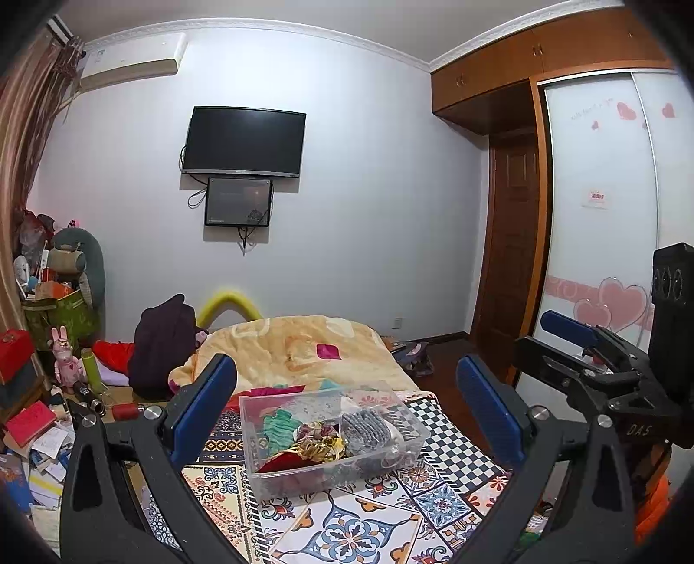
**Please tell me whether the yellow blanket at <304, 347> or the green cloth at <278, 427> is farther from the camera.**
the yellow blanket

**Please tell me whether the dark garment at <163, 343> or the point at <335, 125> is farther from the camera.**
the point at <335, 125>

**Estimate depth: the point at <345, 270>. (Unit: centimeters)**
185.8 centimeters

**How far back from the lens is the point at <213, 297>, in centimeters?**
153.9 centimeters

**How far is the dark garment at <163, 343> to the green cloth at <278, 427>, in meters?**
0.692 meters

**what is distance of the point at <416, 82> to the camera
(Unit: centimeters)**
175.2 centimeters

